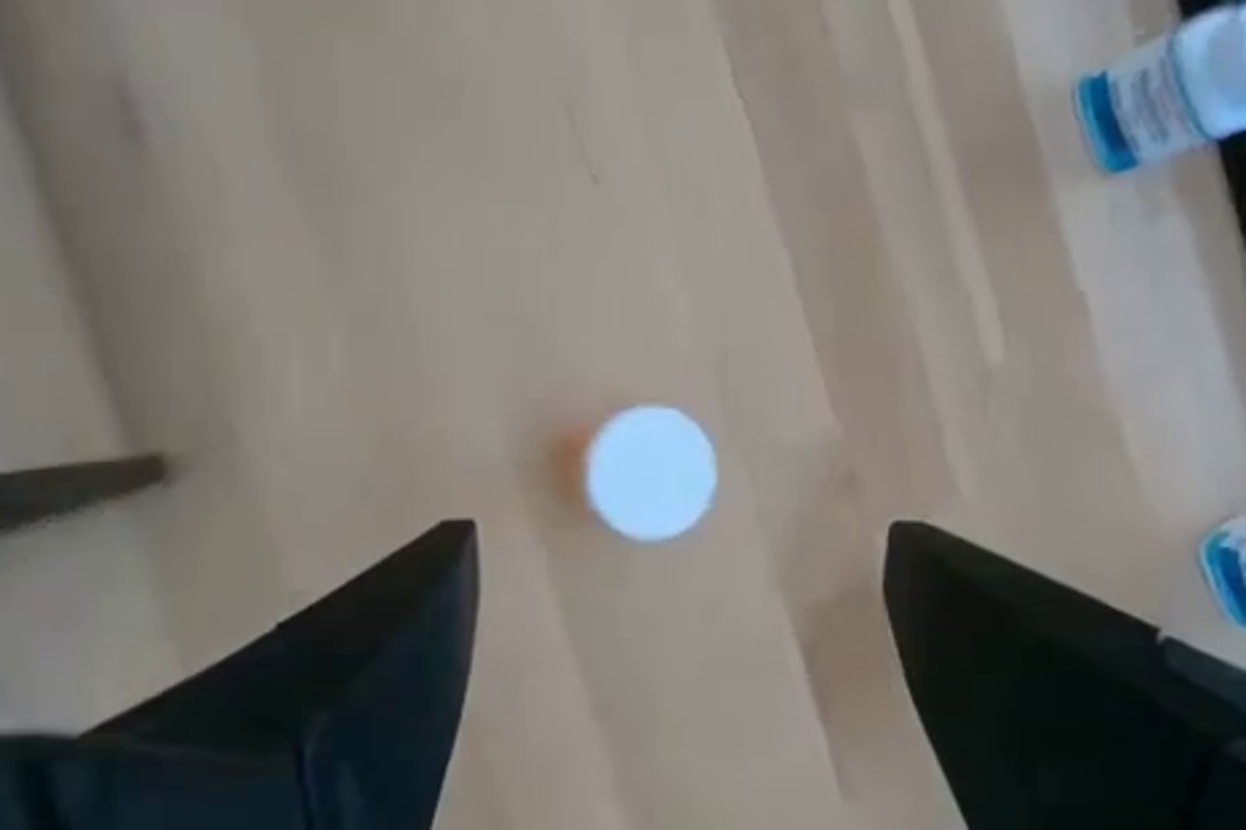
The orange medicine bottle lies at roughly twenty-nine centimetres from the camera.
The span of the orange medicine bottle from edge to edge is five centimetres.
